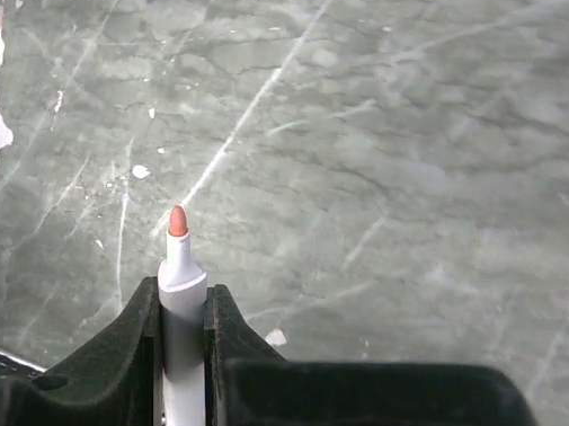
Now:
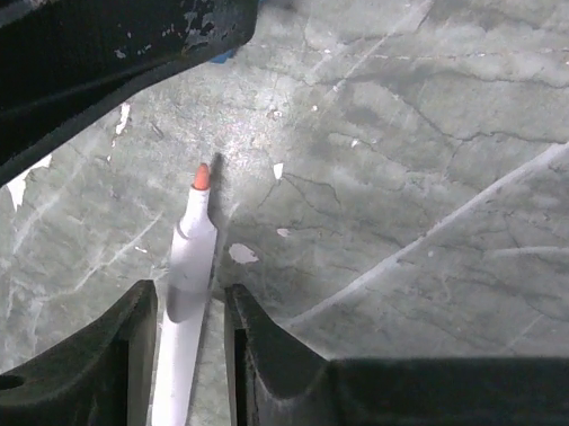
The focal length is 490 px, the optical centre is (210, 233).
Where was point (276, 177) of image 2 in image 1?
[151, 117]
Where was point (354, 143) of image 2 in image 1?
[187, 88]
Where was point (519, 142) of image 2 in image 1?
[262, 70]
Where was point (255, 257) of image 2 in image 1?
[148, 171]
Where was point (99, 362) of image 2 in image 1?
on the gripper
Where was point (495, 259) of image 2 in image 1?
[270, 136]
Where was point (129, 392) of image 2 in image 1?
on the gripper
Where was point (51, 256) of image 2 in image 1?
[15, 211]
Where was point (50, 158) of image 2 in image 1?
[12, 137]
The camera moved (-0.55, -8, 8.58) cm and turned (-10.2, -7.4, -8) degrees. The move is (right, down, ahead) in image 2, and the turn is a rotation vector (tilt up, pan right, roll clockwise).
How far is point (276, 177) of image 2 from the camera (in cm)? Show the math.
Match in image 1: (151, 117)
Lens distortion: small
Without the rotation = (151, 117) rotated by (10.2, 7.4, 8) degrees = (237, 18)
Disparity in y = 18 - 177 = -159 px
Pixels from centre = 18 - 233 = -215 px
Depth = (focal length * move down - pixels from centre * move ahead) / disparity = (490 * (-8) - (-215) * 8.58) / (-159) = (-3920 - (-1844.7)) / (-159) = -2075.3 / (-159) = 13.1 cm
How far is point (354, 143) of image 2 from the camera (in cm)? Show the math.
Match in image 1: (187, 88)
Lens distortion: small
Without the rotation = (187, 88) rotated by (10.2, 7.4, 8) degrees = (280, -12)
Disparity in y = -12 - 143 = -155 px
Pixels from centre = -12 - 233 = -245 px
Depth = (focal length * move down - pixels from centre * move ahead) / disparity = (490 * (-8) - (-245) * 8.58) / (-155) = (-3920 - (-2102.1)) / (-155) = -1817.9 / (-155) = 11.7 cm
